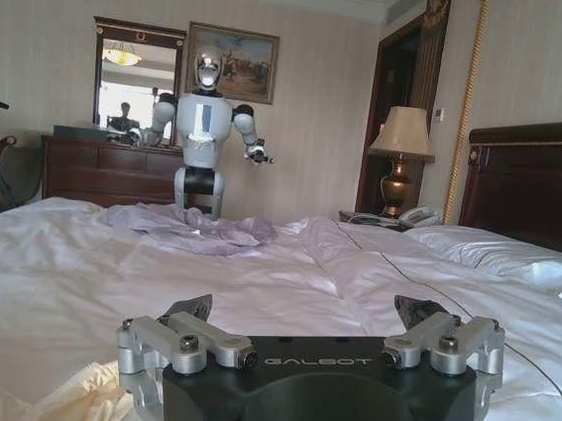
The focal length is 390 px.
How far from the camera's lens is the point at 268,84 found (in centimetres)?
359.9

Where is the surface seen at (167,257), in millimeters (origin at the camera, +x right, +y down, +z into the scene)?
(-313, 128, 1072)

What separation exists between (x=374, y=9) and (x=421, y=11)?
0.813 m

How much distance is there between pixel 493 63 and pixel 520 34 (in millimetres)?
202

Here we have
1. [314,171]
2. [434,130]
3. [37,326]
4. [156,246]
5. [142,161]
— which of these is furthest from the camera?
[314,171]

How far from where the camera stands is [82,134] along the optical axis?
9.746 feet

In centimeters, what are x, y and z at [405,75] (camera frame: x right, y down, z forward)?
(117.2, -126.6, 362.6)

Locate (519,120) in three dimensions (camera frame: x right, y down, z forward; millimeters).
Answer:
(1158, -438, 1856)

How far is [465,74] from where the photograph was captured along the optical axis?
2320 mm

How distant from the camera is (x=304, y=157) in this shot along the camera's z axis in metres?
3.770

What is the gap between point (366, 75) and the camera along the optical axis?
3726 millimetres

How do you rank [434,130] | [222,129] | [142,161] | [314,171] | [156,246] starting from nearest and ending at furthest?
[156,246] → [222,129] → [434,130] → [142,161] → [314,171]

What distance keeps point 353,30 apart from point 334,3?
29.4 cm

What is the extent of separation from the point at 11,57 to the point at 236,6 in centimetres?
193.5

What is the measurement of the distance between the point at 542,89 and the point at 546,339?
1540 mm

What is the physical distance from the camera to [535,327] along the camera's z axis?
2.188ft

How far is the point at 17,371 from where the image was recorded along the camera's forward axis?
50.3cm

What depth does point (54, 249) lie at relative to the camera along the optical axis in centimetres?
101.8

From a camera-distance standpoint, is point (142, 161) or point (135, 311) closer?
point (135, 311)

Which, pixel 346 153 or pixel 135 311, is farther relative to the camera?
pixel 346 153

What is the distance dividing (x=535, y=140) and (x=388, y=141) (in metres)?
0.912

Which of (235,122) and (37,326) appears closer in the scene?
(37,326)

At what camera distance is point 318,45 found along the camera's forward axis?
362.1 centimetres
